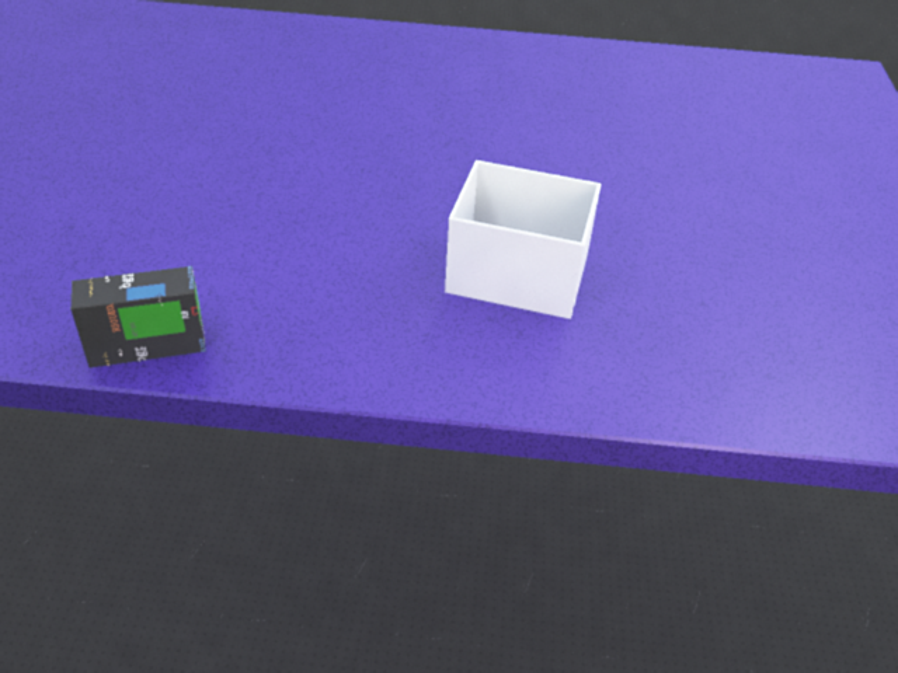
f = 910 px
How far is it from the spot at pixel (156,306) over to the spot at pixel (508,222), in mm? 283
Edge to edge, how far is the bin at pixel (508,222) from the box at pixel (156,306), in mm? 179
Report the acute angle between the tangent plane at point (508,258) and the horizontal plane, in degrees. 90
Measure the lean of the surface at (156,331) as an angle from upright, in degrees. 0
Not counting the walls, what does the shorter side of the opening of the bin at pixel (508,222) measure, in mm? 76
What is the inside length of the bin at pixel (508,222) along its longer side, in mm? 93
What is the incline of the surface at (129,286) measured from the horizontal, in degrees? 0
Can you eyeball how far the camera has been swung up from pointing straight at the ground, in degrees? 47
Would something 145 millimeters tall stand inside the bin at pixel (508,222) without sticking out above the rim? no
